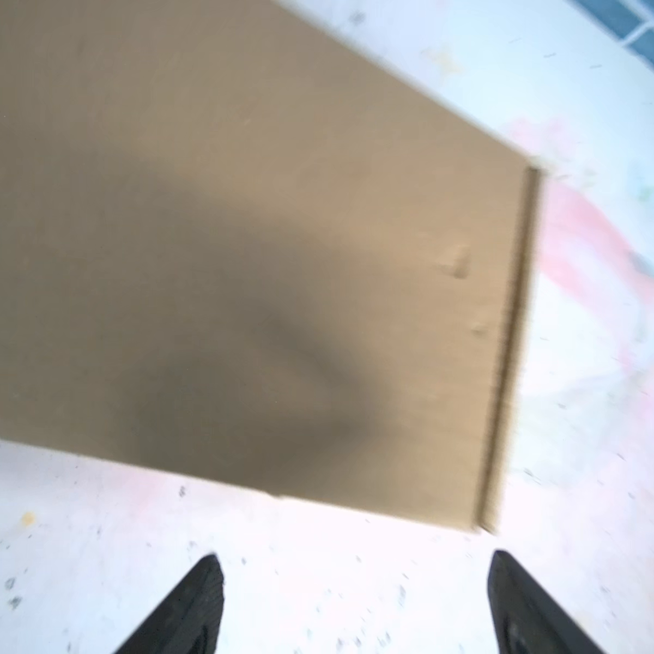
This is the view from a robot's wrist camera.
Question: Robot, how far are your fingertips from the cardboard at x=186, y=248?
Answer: 10.0 centimetres

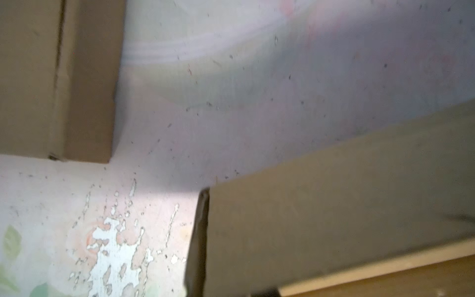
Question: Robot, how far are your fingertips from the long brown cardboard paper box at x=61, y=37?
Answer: 16.6 centimetres

